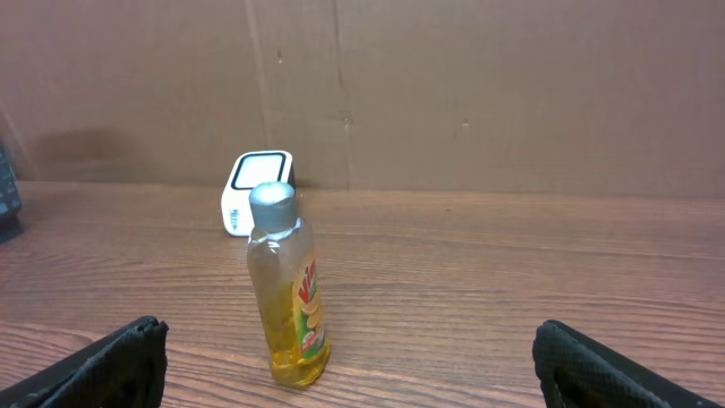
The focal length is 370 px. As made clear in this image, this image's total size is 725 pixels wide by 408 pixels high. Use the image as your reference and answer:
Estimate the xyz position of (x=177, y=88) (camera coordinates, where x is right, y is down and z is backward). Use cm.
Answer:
(-32.6, -20.4, -65.5)

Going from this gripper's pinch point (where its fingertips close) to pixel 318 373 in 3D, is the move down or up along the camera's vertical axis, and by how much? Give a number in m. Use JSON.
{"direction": "down", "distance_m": 0.105}

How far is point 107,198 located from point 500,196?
2.335ft

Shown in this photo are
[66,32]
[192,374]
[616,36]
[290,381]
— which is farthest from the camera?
[66,32]

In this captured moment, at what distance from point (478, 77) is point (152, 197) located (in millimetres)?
605

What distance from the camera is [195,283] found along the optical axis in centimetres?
42.9

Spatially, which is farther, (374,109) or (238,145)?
(238,145)

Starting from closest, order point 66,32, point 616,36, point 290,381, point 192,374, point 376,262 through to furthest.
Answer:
point 290,381 → point 192,374 → point 376,262 → point 616,36 → point 66,32

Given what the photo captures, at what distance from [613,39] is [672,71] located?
0.296 feet

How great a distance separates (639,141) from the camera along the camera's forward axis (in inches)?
20.78

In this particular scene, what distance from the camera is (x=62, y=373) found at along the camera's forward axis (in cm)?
6.4

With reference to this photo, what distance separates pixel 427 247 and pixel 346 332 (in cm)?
17.1

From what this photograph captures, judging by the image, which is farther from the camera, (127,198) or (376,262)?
(127,198)

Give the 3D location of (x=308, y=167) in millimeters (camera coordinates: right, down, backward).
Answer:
(-91, -63, -662)

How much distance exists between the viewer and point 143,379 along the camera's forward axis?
0.280 ft

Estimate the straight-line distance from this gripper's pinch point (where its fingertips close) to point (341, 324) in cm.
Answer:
27.4

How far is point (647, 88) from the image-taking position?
49.9cm

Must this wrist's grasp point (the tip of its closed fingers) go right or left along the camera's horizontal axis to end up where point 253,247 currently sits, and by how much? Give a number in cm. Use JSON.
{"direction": "left", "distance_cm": 7.3}

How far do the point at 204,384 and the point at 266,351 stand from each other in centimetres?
5.5

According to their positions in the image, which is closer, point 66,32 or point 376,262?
point 376,262

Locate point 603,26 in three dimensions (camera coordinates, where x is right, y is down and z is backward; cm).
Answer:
(32.3, -23.2, -48.0)

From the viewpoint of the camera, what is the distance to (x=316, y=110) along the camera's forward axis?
615mm

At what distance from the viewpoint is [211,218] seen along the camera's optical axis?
58.8 cm

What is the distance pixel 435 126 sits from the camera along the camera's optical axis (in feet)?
1.912

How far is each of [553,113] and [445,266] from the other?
297 millimetres

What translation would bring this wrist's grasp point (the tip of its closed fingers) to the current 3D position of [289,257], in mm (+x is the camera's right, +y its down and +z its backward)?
(-48, 3, -159)

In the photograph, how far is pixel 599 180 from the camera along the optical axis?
563 millimetres
